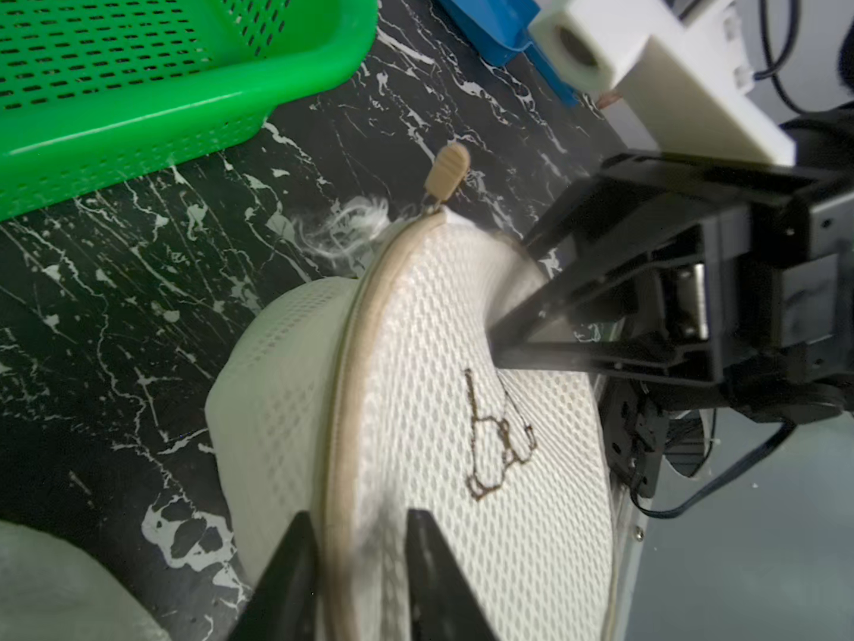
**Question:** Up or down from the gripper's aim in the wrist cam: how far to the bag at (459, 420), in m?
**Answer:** 0.003 meters up

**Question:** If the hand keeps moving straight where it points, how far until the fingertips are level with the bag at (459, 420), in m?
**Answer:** 0.033 meters

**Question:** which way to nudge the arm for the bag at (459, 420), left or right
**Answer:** Right

